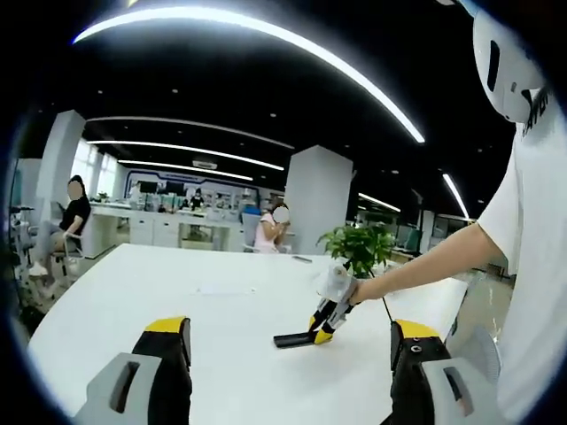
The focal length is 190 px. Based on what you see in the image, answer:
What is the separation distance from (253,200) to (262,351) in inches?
171.80

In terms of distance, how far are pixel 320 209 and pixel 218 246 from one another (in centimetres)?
185.6

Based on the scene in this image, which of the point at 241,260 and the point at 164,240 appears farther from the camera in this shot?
the point at 164,240

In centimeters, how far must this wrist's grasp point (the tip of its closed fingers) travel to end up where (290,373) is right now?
28.3

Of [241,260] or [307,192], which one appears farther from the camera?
[307,192]

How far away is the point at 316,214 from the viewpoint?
3.150 m

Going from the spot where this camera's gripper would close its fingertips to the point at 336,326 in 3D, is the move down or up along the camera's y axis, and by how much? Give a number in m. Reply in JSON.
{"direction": "down", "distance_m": 0.173}

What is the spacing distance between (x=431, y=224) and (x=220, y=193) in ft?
18.352

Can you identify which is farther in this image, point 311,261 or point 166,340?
point 311,261

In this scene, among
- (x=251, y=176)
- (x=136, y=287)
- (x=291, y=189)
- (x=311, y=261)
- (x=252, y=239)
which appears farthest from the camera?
(x=251, y=176)

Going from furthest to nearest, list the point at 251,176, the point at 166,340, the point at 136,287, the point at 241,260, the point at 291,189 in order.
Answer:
the point at 251,176, the point at 291,189, the point at 241,260, the point at 136,287, the point at 166,340

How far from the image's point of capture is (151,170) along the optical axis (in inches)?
141.77

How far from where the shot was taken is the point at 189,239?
2984 millimetres

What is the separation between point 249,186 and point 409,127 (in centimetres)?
382.0

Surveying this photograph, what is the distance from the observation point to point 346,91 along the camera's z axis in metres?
1.692

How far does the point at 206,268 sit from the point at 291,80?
206.6cm

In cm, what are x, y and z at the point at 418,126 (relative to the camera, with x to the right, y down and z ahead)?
(168.4, -135.4, 181.8)

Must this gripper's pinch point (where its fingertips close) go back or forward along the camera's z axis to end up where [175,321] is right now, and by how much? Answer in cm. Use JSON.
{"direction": "back", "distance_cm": 3.6}

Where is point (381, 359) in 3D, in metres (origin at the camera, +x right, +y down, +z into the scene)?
(0.211, 0.315, 0.328)

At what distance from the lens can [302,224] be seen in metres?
3.189

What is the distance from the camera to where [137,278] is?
0.483m

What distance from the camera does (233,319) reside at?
44.4 cm

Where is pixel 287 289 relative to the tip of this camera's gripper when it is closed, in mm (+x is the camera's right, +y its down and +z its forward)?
(-19, 201, 597)

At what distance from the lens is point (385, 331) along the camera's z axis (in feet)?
1.494

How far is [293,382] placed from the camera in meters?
0.260

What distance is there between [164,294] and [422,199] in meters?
2.403

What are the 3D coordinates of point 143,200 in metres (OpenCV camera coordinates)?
(-3.598, -0.641, 3.406)
